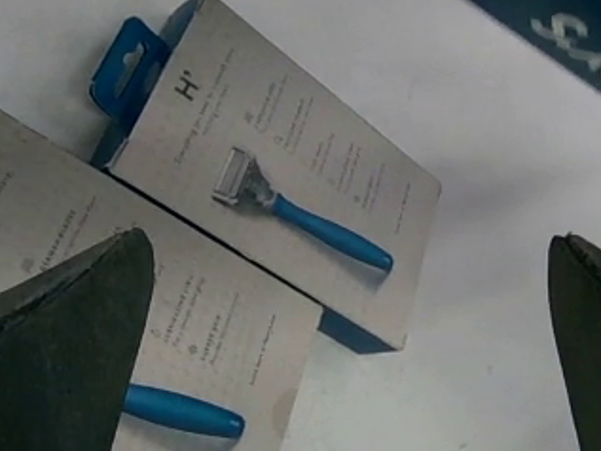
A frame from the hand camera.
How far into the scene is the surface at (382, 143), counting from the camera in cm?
approx. 43.4 centimeters
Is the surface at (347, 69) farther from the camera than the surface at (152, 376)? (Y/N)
Y
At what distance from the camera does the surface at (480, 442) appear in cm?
approx. 49.0 centimeters
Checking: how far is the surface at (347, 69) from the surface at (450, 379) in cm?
approx. 21.1 centimeters
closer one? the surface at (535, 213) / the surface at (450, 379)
the surface at (450, 379)
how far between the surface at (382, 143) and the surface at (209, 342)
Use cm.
approx. 16.3 centimeters
